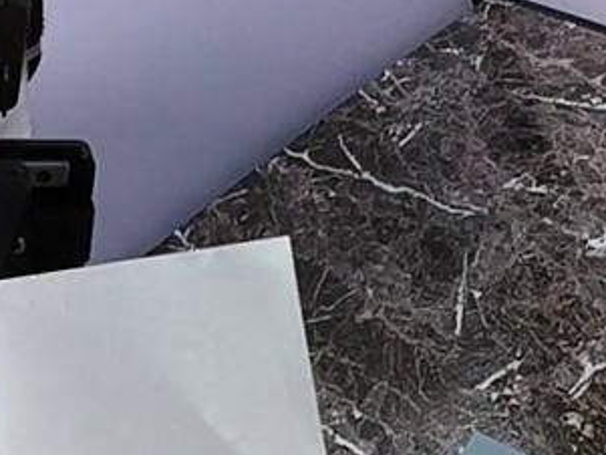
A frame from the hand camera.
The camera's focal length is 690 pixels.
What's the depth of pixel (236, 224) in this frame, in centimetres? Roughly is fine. 76 cm.
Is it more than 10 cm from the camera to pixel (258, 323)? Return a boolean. True
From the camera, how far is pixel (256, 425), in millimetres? 178 mm.
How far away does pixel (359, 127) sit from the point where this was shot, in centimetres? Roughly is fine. 79 cm.
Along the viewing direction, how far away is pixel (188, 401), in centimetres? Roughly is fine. 17 cm.
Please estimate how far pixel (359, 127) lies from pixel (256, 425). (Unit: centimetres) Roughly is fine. 64 cm.
